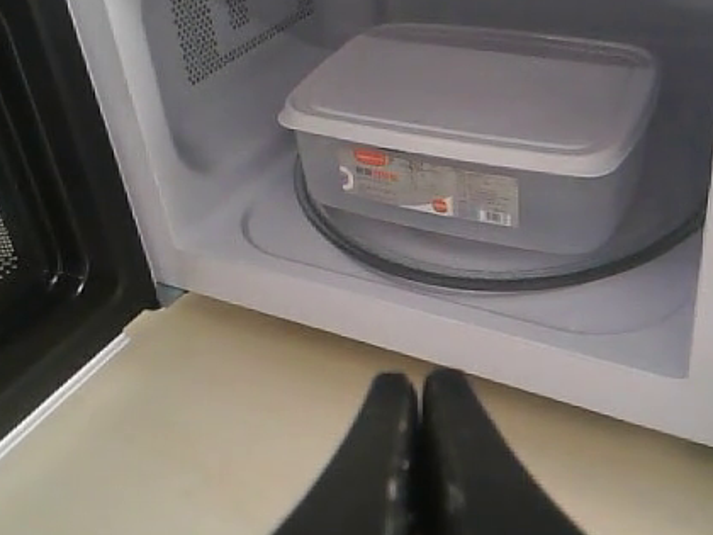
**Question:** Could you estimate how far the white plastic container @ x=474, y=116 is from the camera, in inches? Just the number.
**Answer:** 15.8

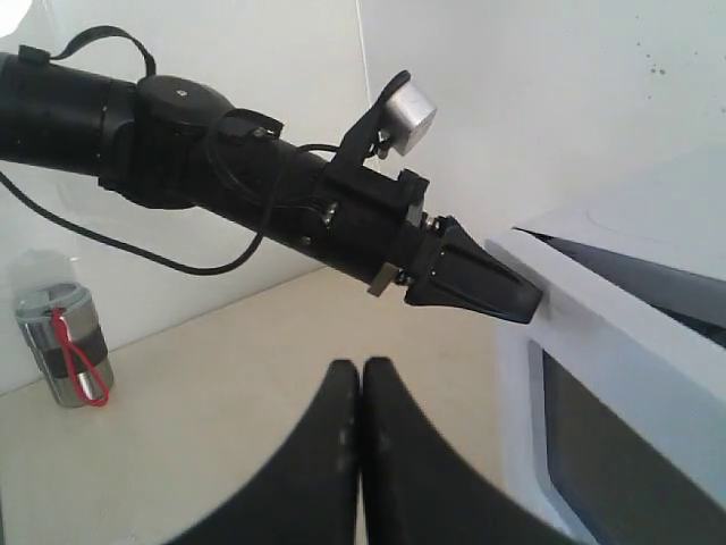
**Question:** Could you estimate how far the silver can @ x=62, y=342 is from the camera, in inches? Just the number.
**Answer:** 26.1

